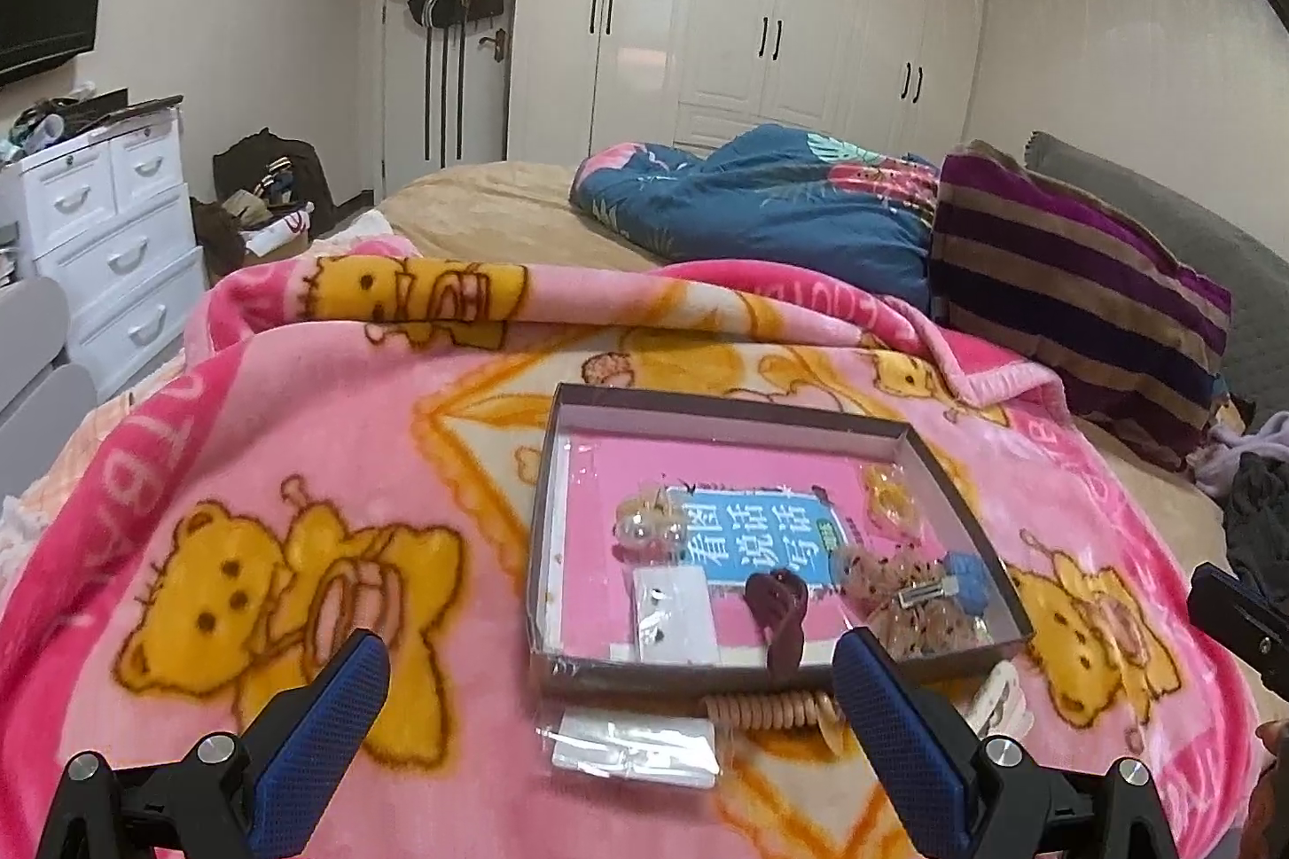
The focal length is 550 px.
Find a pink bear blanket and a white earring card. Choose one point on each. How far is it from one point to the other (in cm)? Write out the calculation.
Pink bear blanket: at (210, 456), depth ≈ 31.4 cm
White earring card: at (673, 610), depth ≈ 28.0 cm
Offset across the image ≈ 32.9 cm
Depth offset = 31.4 − 28.0 = 3.4 cm
Straight-line distance = √(offset across the image² + depth offset²) = √(32.9² + 3.4²) = 33.1 cm
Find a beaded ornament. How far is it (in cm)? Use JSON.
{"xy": [652, 520], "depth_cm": 31.5}
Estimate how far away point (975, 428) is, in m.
0.491
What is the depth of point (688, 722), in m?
0.236
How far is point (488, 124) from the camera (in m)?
2.544
